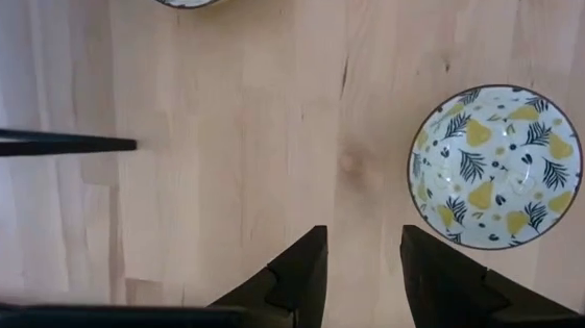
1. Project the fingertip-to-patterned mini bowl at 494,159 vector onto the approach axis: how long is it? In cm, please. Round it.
18
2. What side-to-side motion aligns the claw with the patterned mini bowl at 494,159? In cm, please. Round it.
14 right
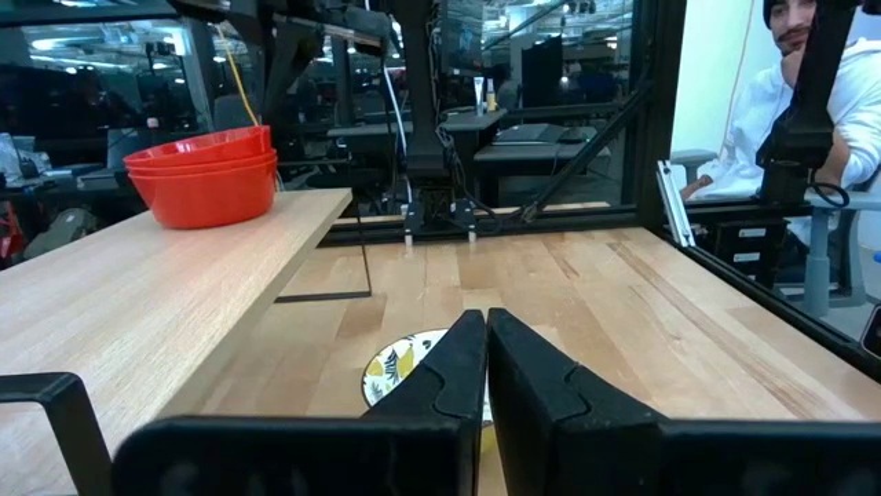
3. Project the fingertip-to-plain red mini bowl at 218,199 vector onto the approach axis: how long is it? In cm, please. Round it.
26
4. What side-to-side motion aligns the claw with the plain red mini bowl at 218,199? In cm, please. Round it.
20 left
